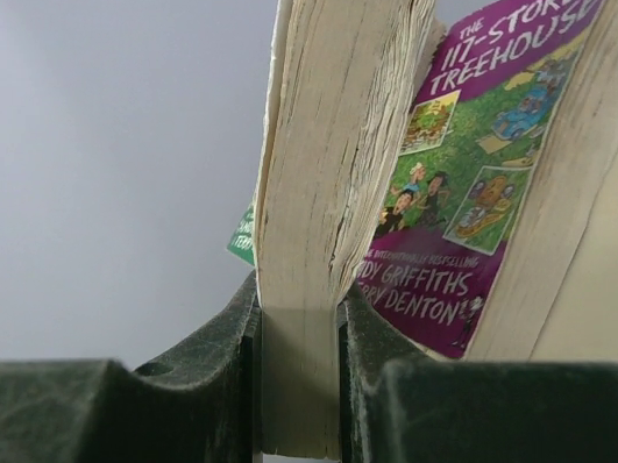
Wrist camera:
Tell me how far into the scene the point at [538, 202] sits, measured from the camera.
168 millimeters

How far does the camera sit from the point at [100, 59]?
624 millimeters

Depth check: which is nearer the camera, the point at [457, 156] or the point at [120, 36]?
The point at [457, 156]

What is the Euclidean distance between the point at [328, 432] and the point at [595, 354]?
108 millimeters

Would you say the point at [595, 354] lies more than 210 millimeters from where the camera is? True or false?
False

What is the depth value of the point at [328, 432]?
110 millimeters

